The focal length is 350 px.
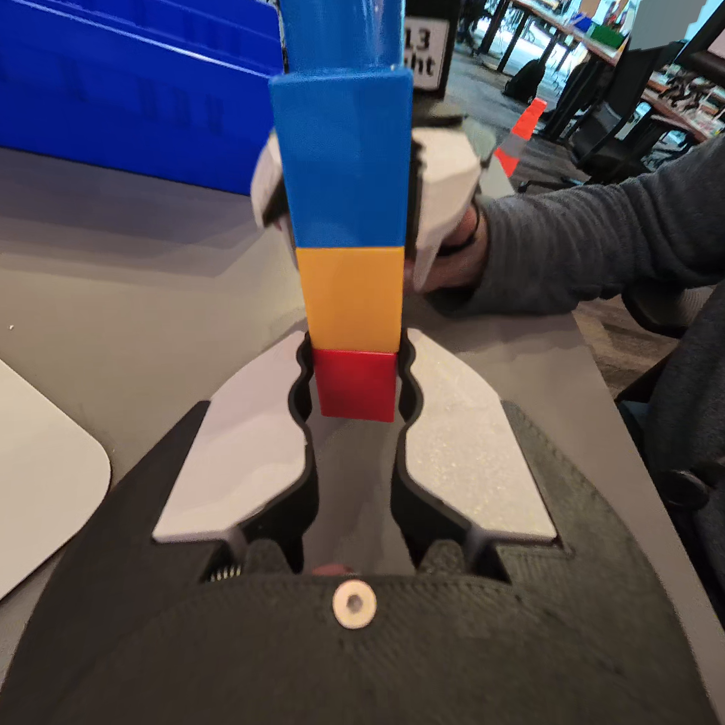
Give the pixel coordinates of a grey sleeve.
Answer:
(592, 236)

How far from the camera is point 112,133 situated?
0.887 ft

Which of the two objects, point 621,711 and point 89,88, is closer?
point 621,711

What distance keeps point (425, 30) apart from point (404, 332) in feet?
0.548

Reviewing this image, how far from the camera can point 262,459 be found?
0.246ft

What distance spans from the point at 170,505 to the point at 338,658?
0.135 ft

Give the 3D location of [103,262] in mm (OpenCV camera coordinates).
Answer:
(-181, -71, 239)

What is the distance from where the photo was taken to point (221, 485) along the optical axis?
0.069 meters

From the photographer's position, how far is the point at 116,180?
29.0cm

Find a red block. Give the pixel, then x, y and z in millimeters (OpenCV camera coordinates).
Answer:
[357, 386], at (-2, 9, 129)

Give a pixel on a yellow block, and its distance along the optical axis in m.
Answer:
(353, 296), 0.105 m

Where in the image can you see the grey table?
(123, 352)

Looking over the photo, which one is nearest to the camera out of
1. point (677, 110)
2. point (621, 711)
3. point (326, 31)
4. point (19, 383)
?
point (621, 711)

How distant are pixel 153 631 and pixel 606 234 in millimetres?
424

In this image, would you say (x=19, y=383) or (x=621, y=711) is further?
(x=19, y=383)

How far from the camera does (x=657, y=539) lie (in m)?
0.242

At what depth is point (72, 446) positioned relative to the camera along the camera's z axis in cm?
16.8

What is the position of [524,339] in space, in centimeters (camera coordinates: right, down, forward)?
(15.2, -2.2, 32.8)

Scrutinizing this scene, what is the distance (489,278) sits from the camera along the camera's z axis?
31.2 cm

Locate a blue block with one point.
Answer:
[344,160]

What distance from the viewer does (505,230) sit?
30.6 centimetres

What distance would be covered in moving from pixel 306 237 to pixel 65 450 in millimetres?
167
